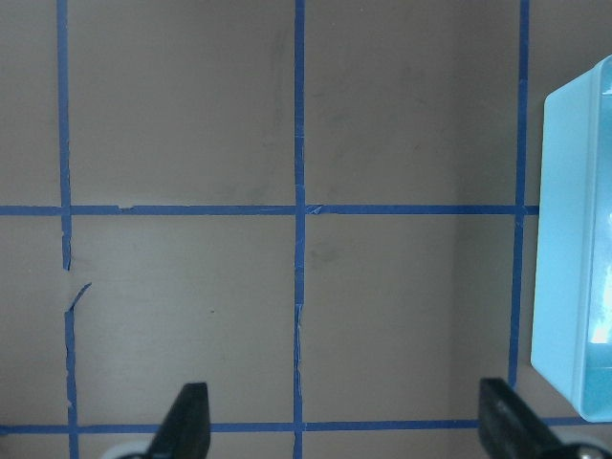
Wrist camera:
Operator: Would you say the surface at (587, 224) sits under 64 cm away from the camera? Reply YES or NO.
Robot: YES.
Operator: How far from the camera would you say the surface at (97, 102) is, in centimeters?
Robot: About 45.6 cm.
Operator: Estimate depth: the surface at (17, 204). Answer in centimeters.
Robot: About 46.1 cm.
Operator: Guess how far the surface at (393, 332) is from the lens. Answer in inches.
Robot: About 19.0 in.
